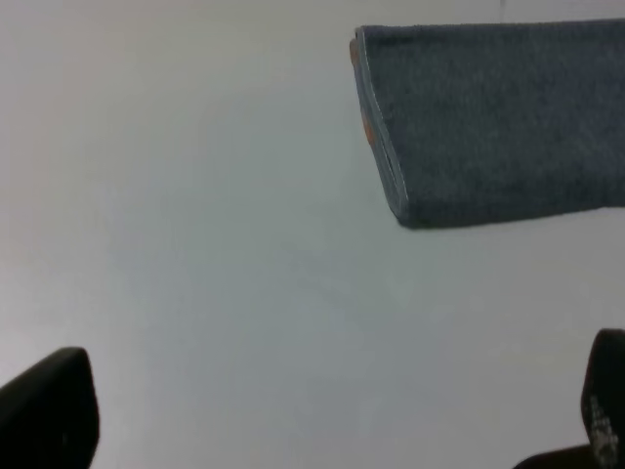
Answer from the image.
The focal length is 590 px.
Should the end effector go left or right so it's aligned with the towel near <493, 121>?

Confirmed: right.

From the fingertips, how far forward (along the gripper axis) is the towel near <493, 121>? Report lengths in mm. No need to be exact.

Approximately 315 millimetres.

